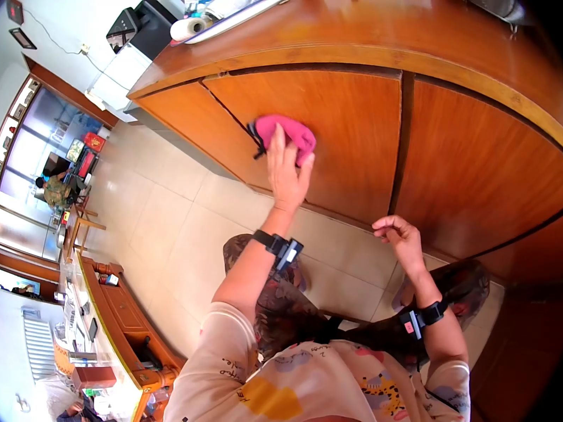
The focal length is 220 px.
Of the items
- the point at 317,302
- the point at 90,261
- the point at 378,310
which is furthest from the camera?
the point at 90,261

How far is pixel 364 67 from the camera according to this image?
184 mm

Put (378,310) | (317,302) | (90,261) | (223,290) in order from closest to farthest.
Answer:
(223,290)
(378,310)
(317,302)
(90,261)

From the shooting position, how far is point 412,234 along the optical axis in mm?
325

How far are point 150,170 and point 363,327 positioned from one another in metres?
1.99

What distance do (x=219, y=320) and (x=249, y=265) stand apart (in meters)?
0.12

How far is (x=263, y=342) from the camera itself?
1.531ft

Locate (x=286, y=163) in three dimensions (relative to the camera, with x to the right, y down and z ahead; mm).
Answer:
(10, -84, 377)

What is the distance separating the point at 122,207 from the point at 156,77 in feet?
6.24

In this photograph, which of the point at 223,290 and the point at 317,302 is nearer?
the point at 223,290

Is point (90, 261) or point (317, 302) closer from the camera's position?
point (317, 302)

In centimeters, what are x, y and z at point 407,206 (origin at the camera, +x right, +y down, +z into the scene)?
(29.9, -1.1, 45.1)

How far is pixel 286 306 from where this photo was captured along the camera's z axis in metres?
0.51

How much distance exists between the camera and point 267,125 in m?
0.36

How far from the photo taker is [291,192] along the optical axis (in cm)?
39.5

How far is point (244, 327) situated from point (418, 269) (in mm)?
305

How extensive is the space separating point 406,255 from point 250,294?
28.4cm

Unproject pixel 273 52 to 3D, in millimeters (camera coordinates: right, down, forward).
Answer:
(-4, -180, 198)

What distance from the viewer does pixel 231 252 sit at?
1.715 ft

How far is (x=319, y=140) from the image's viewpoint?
378 mm

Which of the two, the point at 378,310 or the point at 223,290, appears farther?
the point at 378,310

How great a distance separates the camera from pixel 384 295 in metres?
0.75

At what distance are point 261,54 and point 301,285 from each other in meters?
0.80
